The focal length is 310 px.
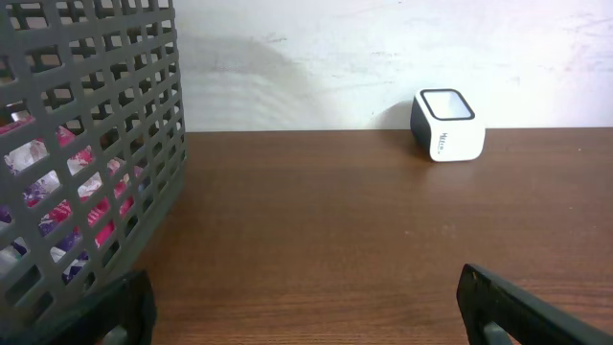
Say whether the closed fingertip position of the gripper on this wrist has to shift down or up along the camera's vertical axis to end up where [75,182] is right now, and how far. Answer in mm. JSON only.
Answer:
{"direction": "up", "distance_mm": 27}

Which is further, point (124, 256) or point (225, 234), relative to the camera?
point (225, 234)

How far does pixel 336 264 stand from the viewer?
323 mm

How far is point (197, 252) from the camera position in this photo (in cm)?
33.6

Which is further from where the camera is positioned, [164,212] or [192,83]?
[192,83]

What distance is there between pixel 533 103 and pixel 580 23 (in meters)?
0.14

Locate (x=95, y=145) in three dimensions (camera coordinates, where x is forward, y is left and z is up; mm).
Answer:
(235, 162, 22)

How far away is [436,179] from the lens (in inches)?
18.34

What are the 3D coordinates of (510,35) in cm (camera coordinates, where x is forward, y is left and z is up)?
(54.4, -35.7, 24.3)

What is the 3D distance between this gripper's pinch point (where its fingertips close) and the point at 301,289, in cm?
21.4

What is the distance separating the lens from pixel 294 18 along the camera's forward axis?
529mm

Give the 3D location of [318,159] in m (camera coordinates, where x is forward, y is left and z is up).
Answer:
(0.521, -0.017, 0.023)

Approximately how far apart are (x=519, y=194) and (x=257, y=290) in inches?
14.99

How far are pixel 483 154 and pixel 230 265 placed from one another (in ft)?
1.50

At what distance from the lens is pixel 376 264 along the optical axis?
1.056 feet

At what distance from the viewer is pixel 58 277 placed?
20.7 cm

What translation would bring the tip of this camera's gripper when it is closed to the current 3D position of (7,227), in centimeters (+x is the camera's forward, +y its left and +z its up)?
(7.2, 16.2, 0.4)

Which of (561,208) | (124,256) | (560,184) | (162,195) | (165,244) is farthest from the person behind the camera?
(560,184)

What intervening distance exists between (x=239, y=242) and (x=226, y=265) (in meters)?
0.04

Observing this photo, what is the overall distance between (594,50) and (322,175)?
553 mm

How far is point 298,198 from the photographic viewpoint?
424 mm

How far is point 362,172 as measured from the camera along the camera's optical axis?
483 mm

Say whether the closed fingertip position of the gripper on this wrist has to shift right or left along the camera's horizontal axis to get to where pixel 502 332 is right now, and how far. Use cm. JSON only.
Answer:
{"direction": "right", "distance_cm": 4.8}

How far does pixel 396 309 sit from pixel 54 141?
28.9 cm

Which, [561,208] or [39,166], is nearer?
[39,166]

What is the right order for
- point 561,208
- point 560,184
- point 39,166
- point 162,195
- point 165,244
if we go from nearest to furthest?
1. point 39,166
2. point 165,244
3. point 162,195
4. point 561,208
5. point 560,184

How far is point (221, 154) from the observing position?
0.54 meters
